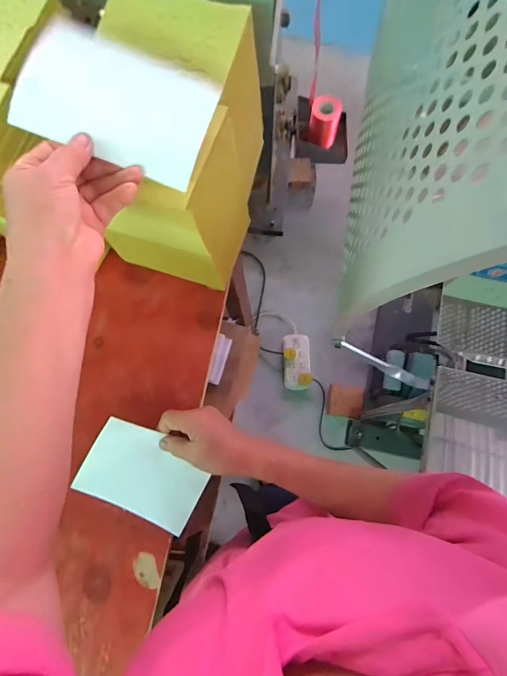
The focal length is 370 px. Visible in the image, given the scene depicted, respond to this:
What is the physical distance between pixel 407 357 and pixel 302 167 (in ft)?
2.627

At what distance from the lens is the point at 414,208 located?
28.9cm

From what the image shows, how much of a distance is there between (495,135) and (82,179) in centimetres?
31.5

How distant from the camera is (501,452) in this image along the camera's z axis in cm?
223.9

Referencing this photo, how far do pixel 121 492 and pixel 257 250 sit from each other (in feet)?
3.724

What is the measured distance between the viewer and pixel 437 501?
14.77 inches

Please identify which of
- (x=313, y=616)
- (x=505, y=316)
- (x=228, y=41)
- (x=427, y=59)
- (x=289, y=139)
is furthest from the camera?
(x=289, y=139)

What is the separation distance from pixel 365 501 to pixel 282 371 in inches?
38.81

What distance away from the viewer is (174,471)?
471 mm

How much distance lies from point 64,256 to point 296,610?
0.288 m

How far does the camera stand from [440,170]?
0.891 ft

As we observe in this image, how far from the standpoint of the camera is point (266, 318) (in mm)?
1432

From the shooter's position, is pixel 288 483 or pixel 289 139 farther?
pixel 289 139

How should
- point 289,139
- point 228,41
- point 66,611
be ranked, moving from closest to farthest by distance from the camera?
point 228,41 → point 66,611 → point 289,139

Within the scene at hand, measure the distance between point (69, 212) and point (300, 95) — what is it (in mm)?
1350

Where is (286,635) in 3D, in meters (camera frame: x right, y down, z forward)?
(0.020, 0.177, 0.218)

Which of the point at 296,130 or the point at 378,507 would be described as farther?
the point at 296,130

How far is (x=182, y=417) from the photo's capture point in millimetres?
452

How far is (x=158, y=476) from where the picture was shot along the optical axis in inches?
18.41

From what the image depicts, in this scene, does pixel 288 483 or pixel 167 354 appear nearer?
pixel 288 483

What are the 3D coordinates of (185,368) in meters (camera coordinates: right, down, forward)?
(-0.096, 0.044, 0.521)

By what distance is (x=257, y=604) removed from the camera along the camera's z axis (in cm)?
25.2

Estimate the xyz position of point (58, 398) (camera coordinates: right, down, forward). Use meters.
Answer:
(-0.141, 0.044, 0.265)
